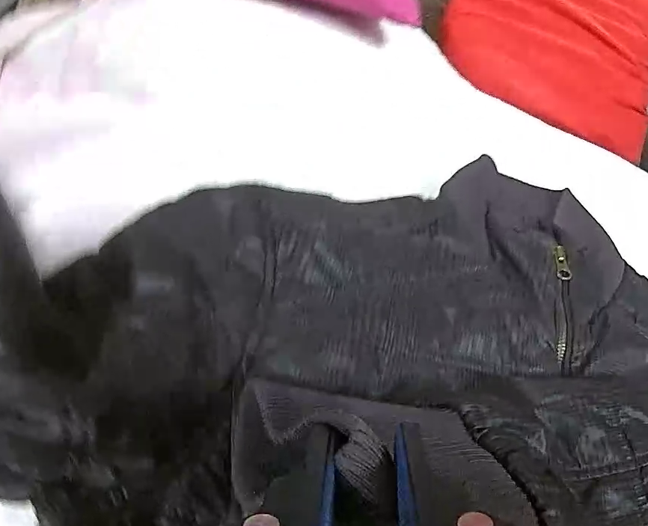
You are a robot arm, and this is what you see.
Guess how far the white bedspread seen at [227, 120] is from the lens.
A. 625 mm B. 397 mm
B. 397 mm
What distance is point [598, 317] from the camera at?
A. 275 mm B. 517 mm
A. 275 mm
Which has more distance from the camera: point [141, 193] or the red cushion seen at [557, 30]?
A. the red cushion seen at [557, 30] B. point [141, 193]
A. the red cushion seen at [557, 30]
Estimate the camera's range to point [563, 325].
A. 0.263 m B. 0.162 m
A. 0.263 m
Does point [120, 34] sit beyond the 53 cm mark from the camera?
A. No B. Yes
A. No
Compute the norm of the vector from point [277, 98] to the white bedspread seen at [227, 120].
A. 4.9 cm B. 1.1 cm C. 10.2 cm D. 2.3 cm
A. 4.9 cm
